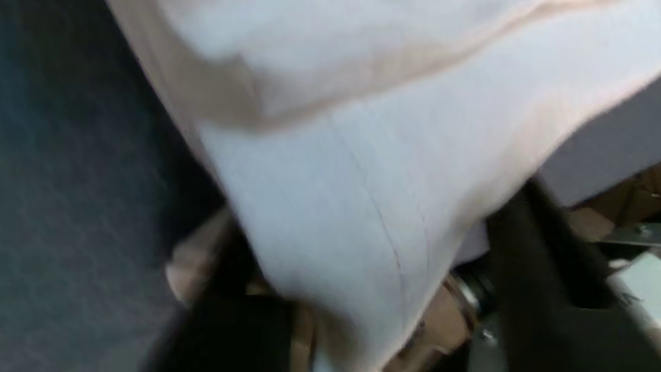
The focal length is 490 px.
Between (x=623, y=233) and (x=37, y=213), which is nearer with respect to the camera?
(x=37, y=213)

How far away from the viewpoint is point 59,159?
0.305 ft

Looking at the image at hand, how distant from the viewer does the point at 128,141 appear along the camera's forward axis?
0.322 feet

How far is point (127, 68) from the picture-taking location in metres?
0.091

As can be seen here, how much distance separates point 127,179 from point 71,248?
0.019 meters

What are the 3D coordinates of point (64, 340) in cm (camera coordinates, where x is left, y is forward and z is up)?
(6.2, 11.8, -3.6)

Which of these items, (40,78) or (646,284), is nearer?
(40,78)

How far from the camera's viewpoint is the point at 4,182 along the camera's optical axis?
90 millimetres

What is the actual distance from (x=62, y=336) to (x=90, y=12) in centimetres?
7.6

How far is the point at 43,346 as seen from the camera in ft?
0.379

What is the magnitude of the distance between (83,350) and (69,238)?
0.037 m

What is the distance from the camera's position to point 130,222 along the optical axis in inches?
4.26

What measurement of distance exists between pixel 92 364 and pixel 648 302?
18.17 inches

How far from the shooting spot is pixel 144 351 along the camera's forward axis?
13.7cm

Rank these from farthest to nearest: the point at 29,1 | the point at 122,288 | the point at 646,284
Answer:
the point at 646,284 → the point at 122,288 → the point at 29,1

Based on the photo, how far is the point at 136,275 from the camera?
11.8cm

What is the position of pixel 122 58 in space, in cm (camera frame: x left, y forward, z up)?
(3.7, 8.9, 2.3)

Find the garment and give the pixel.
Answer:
(360, 231)
